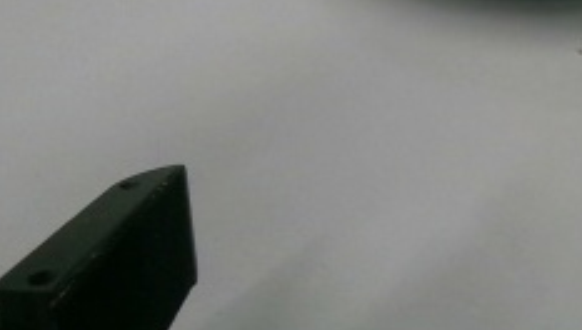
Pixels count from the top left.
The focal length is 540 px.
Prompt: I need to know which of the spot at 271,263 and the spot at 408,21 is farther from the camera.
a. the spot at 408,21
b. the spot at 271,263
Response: a

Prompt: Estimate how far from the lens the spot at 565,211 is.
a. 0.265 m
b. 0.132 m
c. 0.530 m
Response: b

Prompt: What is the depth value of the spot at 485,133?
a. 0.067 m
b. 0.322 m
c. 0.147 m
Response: c

